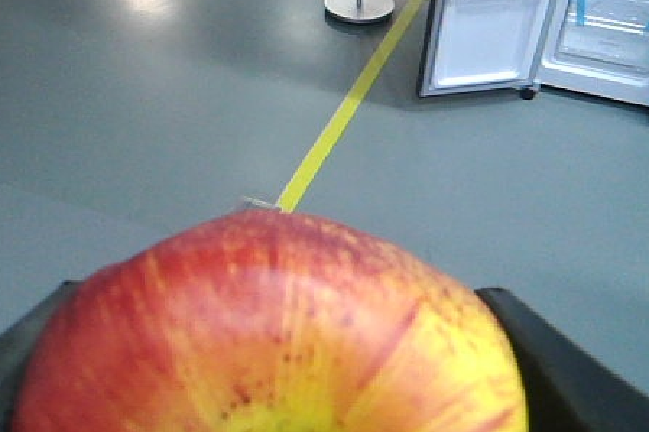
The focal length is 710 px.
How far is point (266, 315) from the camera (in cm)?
8.6
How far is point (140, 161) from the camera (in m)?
2.019
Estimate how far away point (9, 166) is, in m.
1.987
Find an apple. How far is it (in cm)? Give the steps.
Position in the image: (272, 369)
Endpoints: (26, 369), (516, 369)
Span in the image = 516 − 26 = 490 px
Actual span ≈ 6.2 cm
Depth = focal length × actual span / span in the image = 710 × 6.2 / 490 = 9.0 cm
